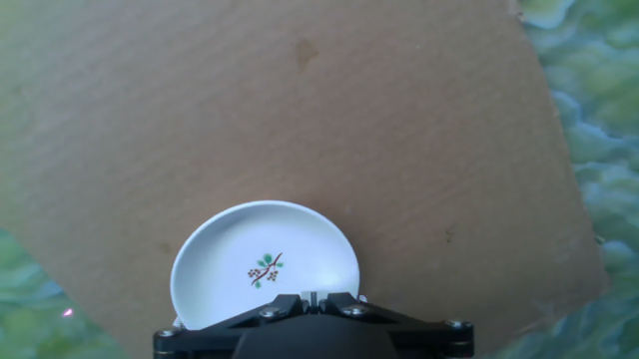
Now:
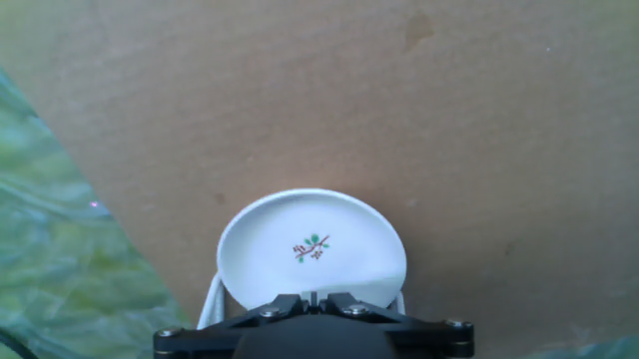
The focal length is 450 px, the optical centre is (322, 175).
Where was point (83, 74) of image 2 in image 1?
[15, 151]
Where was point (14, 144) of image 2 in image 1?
out of view
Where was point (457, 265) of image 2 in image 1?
[407, 265]
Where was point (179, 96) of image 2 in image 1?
[108, 154]
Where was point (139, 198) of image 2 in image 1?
[87, 266]
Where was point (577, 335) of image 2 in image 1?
[542, 314]
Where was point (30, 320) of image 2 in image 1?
out of view
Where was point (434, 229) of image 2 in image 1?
[375, 233]
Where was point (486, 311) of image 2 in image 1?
[449, 308]
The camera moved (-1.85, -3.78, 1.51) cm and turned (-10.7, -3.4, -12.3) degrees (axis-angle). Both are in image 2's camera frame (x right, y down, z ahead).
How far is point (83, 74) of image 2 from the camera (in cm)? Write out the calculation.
In image 1: (15, 151)
Lens distortion: small
Without the rotation = (15, 151) rotated by (10.7, 3.4, 12.3) degrees = (62, 5)
Parallax in y = 5 - 74 = -69 px
Pixels from centre = 5 - 175 = -170 px
Depth = (focal length * move down - pixels from centre * move ahead) / parallax = (450 * (-3.78) - (-170) * 1.51) / (-69) = (-1701 - (-256.7)) / (-69) = -1444.3 / (-69) = 20.9 cm
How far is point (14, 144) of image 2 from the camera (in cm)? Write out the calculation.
In image 1: out of view, so can't triangulate
Depth ≈ 23.7 cm
